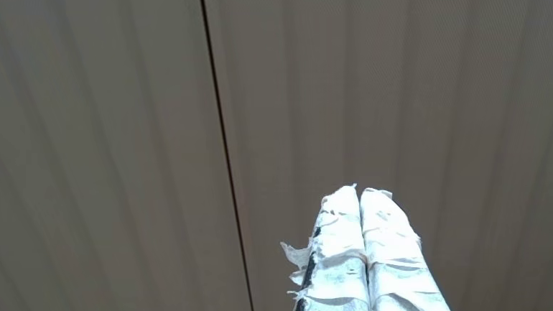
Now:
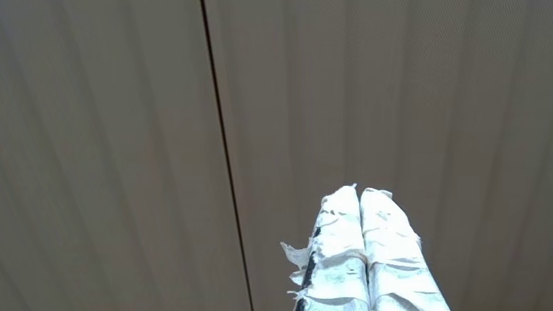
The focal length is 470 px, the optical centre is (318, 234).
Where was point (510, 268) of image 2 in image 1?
[510, 269]
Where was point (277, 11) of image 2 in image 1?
[277, 12]
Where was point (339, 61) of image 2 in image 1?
[339, 62]
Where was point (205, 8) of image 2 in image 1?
[204, 9]
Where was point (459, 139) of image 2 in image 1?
[459, 140]
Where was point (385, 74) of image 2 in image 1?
[385, 75]
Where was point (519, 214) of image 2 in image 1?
[519, 215]
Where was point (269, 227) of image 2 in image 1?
[270, 228]
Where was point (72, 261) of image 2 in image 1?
[72, 262]
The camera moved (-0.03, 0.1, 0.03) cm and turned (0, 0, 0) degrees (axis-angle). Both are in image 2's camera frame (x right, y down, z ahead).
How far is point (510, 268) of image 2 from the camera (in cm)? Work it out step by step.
In image 1: (510, 269)
Lens distortion: small
With the camera's turn undone = (510, 269) rotated by (0, 0, 0) degrees = (510, 269)
Disparity in y = 269 - 268 = 1 px, too small to triangulate
Estimated depth: about 51.7 cm
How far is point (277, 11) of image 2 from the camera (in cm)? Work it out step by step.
In image 1: (277, 12)
Lens distortion: small
With the camera's turn undone = (277, 12) rotated by (0, 0, 0) degrees = (277, 12)
Disparity in y = 12 - 11 = 1 px, too small to triangulate
Estimated depth: about 33.2 cm
